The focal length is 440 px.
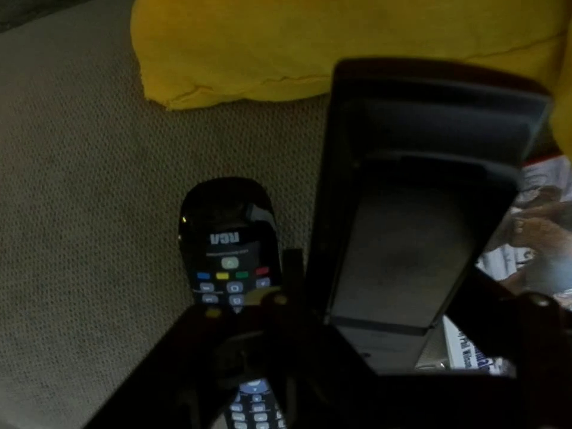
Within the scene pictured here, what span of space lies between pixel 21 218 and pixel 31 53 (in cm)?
15.1

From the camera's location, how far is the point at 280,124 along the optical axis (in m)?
0.24

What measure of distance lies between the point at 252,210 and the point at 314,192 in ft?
0.14

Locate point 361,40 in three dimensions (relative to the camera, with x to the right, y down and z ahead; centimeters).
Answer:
(3.0, -6.9, 17.2)

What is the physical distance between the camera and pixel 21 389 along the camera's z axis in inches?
11.39

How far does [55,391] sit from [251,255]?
183 mm

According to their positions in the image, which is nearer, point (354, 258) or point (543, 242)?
point (354, 258)

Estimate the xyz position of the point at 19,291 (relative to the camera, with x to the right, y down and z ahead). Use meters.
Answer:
(-0.160, 0.047, 0.267)

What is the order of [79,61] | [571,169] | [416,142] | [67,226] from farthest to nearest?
[79,61], [67,226], [571,169], [416,142]

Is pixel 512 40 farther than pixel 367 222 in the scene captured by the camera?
Yes

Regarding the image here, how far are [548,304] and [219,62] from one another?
0.16 metres

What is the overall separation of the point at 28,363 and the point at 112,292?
0.262ft

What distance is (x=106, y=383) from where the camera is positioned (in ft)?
0.93

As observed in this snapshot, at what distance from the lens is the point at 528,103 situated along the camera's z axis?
0.09 meters

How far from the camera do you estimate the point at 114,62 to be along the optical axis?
0.948 feet

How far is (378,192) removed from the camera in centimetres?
10.2

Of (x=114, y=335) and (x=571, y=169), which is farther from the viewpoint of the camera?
(x=114, y=335)

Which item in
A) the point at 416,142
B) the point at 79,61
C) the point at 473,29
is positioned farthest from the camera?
the point at 79,61

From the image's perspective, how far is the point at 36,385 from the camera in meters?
0.29

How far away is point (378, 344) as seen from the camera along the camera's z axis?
156 millimetres

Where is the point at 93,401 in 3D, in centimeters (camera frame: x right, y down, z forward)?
(-12.8, 12.4, 29.2)

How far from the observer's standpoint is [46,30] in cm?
36.6

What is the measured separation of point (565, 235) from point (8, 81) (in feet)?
1.25
